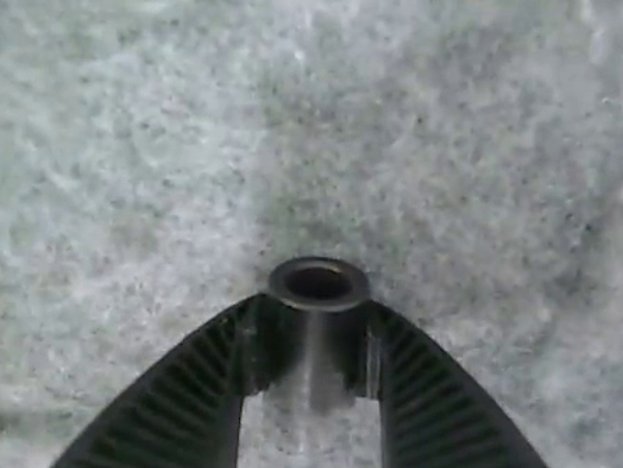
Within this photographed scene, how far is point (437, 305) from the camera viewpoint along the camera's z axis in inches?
4.89

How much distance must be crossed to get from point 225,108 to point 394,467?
0.07 metres

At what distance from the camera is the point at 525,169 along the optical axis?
11.3cm

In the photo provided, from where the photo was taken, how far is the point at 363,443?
13.7 centimetres

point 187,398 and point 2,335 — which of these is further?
point 2,335

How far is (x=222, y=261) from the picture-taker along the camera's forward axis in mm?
125

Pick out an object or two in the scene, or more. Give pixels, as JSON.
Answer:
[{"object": "dark sleeve", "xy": [316, 301]}]

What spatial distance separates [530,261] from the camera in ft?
0.39

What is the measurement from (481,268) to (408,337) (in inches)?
0.83

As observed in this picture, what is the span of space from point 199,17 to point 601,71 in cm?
6.9

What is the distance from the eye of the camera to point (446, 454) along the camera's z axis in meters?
0.09

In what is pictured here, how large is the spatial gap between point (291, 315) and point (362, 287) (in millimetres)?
14

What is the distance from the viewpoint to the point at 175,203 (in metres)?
0.12

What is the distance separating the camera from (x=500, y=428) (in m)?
0.09

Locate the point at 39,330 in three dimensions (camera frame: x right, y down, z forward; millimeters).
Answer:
(-56, 20, 134)

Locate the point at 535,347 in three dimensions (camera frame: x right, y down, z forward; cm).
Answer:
(4.5, 2.2, 12.6)
